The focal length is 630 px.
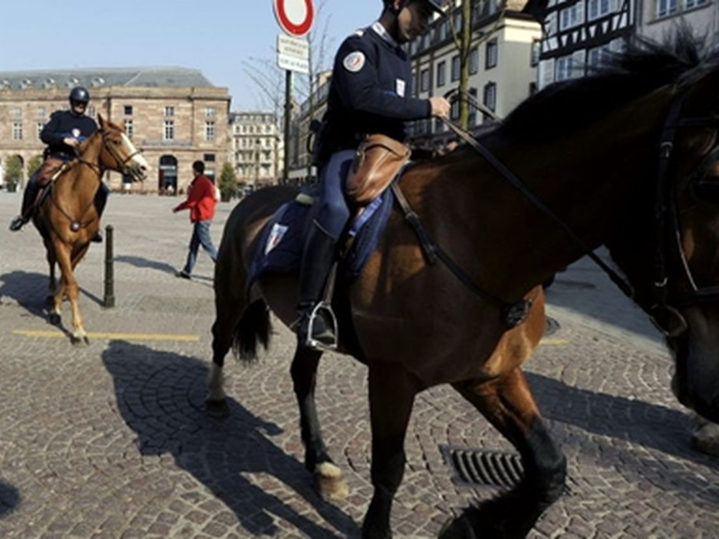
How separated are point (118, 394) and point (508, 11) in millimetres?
39795

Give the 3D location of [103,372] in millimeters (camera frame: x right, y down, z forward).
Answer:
(-2372, 955, 5701)

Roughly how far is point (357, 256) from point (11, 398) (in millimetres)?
3623

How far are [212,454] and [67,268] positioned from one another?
13.0 ft

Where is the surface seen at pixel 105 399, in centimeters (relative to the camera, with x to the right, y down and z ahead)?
(-205, 105, 495)

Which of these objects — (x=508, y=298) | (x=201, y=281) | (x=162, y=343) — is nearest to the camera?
(x=508, y=298)

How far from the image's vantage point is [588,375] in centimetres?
641

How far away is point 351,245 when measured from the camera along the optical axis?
2.78 metres

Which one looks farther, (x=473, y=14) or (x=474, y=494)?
(x=473, y=14)

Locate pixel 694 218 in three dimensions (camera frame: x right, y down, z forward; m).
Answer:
(0.90, -0.14, 1.78)

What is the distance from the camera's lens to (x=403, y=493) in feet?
12.1

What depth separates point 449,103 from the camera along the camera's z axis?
2.88m

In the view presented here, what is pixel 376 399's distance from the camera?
2759 millimetres

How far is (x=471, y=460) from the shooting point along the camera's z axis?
4.16 m

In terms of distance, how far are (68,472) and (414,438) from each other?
2283 mm

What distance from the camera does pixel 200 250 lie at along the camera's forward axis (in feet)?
52.9

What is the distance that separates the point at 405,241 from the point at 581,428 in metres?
2.99

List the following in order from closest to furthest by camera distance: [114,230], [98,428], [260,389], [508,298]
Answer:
[508,298], [98,428], [260,389], [114,230]

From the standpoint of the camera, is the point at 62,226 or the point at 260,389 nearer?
the point at 260,389

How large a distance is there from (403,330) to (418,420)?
96.8 inches

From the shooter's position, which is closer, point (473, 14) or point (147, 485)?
point (147, 485)

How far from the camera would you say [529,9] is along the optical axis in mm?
35135

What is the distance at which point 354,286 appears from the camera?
279 cm
